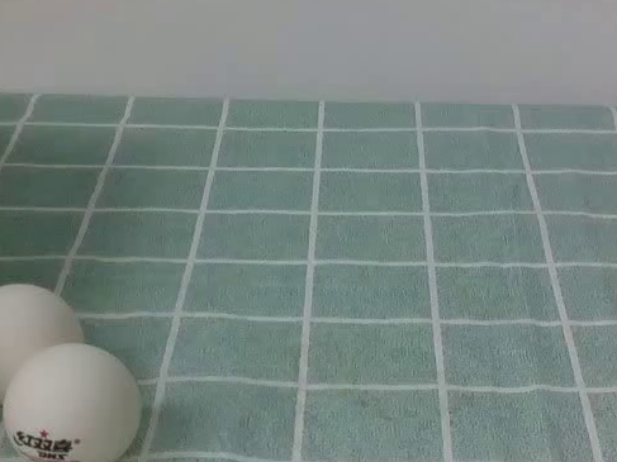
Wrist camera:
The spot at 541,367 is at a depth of 399mm.
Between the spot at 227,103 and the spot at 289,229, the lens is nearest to the spot at 289,229.
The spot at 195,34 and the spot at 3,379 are 271mm apart.
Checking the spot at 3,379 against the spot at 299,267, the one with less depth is the spot at 3,379.
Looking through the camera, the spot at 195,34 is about 588mm away.
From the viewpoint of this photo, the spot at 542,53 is 584mm away.
